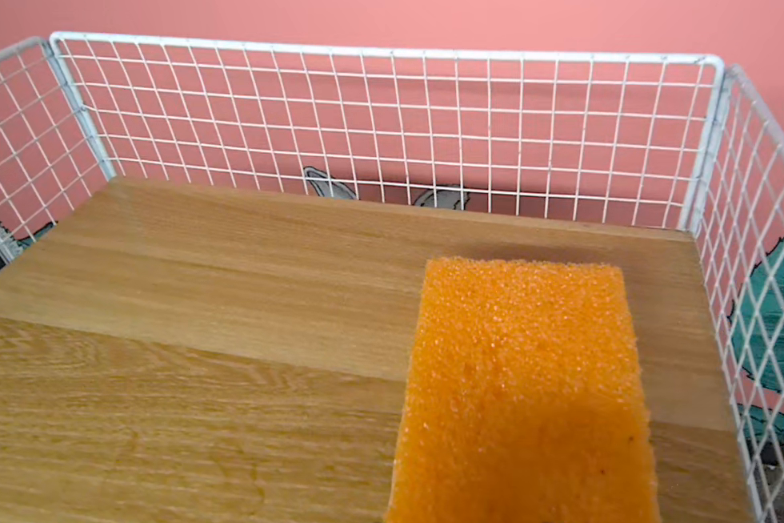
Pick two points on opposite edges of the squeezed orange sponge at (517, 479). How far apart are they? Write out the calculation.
Actual span ≈ 6.4 cm
Edges: (393, 479), (655, 480)
Apparent span = √((655 − 393)² + (480 − 479)²) = 262 px
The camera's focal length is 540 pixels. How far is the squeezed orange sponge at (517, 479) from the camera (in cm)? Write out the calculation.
Depth = focal length × actual span ÷ apparent span = 540 × 6.4 ÷ 262 = 13.2 cm
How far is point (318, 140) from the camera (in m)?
0.51
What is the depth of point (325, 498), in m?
0.15
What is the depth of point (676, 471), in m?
0.15
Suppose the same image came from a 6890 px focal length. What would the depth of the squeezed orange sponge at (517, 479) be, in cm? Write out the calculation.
Depth = focal length × actual span ÷ apparent span = 6890 × 6.4 ÷ 262 = 168.3 cm
